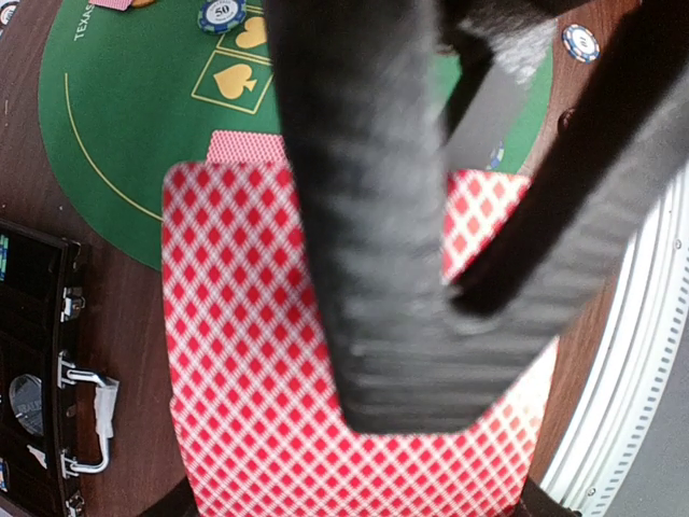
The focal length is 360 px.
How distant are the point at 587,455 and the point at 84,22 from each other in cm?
64.8

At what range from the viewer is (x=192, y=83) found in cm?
23.6

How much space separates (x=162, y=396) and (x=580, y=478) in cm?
40.3

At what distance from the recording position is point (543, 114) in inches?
10.11

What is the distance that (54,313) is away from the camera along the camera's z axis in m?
0.205

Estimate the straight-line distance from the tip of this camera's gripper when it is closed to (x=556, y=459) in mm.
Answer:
296

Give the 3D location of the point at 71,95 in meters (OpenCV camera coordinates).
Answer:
(-0.248, -0.153, 0.226)

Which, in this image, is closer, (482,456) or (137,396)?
(482,456)

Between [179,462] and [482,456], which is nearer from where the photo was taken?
[482,456]

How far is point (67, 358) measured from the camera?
8.60 inches

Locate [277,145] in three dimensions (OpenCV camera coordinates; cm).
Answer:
(-5.2, -8.4, 23.5)

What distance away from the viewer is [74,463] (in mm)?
220

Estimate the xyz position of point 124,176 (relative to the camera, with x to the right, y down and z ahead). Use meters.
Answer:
(-0.177, -0.072, 0.235)

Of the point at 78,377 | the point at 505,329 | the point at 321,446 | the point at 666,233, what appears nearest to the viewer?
the point at 505,329

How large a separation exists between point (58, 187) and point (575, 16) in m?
0.511

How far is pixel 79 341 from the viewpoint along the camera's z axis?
9.47 inches

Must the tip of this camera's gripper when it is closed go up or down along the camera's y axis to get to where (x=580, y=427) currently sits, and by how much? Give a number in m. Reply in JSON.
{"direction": "down", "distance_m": 0.097}

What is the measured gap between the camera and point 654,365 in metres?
0.278

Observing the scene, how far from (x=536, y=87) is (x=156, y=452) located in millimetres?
448

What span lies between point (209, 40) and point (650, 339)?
0.489 m

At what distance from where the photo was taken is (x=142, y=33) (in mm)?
229

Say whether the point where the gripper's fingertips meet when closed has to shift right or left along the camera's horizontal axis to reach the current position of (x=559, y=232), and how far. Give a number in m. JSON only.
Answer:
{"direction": "right", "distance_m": 0.017}

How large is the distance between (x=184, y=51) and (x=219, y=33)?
0.102 ft

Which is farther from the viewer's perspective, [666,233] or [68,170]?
[666,233]

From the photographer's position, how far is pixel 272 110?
24.1cm

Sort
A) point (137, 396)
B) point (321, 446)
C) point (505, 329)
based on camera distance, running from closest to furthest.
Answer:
point (505, 329) < point (321, 446) < point (137, 396)

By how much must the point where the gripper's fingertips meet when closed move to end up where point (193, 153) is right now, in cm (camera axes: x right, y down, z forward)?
(-11.9, -13.8, 14.6)
